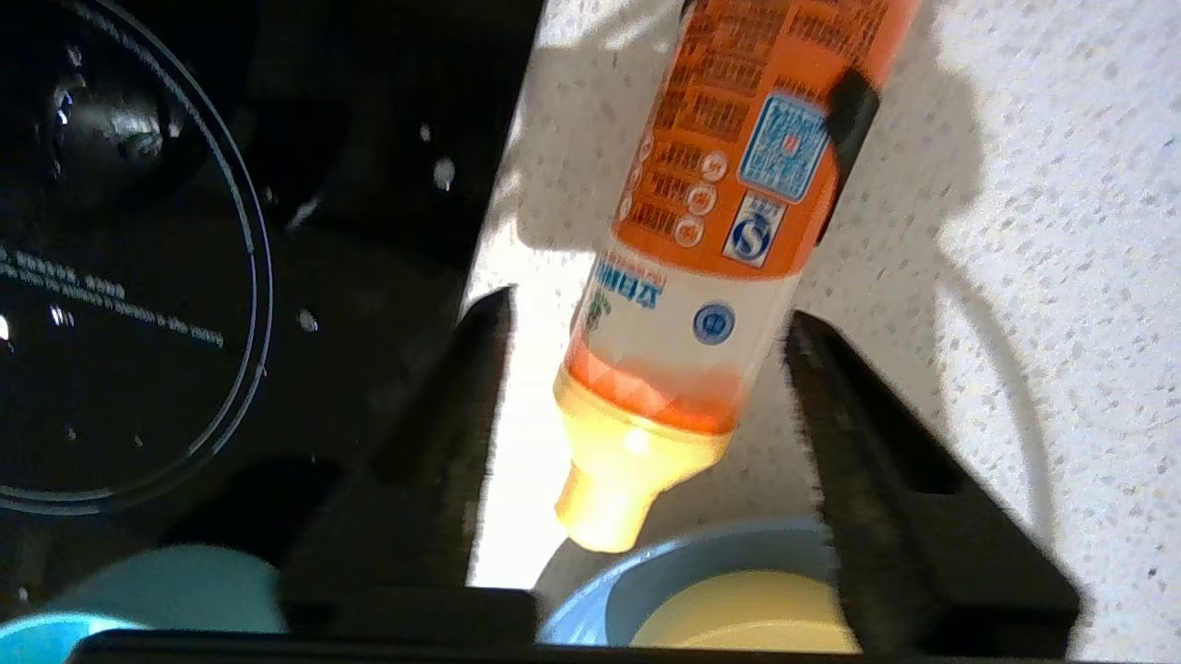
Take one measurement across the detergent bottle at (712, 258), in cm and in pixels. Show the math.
Actual size: about 4.6 cm
Endpoints: (614, 219), (795, 292)
Size in pixels = sqrt((795 - 614)^2 + (292 - 219)^2) = 195 px
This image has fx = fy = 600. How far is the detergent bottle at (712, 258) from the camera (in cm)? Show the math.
Distance = focal length * actual size / size in pixels = 600 * 4.6 / 195 = 14.2 cm
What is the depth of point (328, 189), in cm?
18.5
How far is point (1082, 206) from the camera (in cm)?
17.2
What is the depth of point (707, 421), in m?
0.142
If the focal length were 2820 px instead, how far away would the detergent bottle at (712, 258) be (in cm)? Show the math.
Distance = focal length * actual size / size in pixels = 2820 * 4.6 / 195 = 66.5 cm
